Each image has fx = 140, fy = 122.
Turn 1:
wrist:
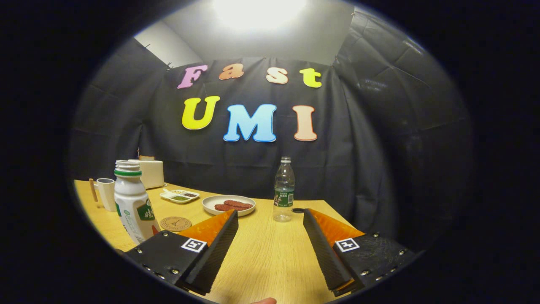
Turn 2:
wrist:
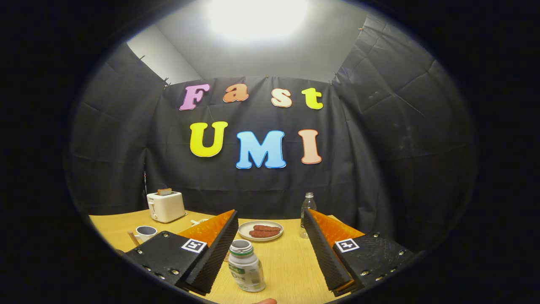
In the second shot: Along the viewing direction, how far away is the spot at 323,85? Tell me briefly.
Roughly 1110 mm from the viewpoint.
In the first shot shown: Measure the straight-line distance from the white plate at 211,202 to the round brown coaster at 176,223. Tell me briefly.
They're about 229 mm apart.
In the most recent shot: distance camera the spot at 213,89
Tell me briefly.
Roughly 1073 mm.
